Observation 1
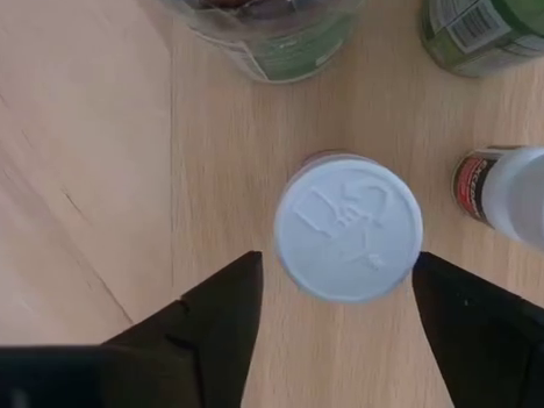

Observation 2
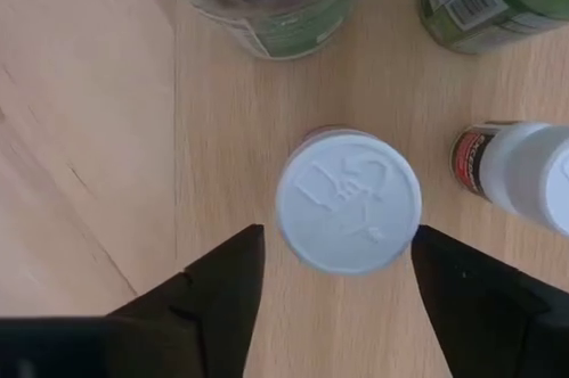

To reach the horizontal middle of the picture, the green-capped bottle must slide left.
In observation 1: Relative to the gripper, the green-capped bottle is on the right.
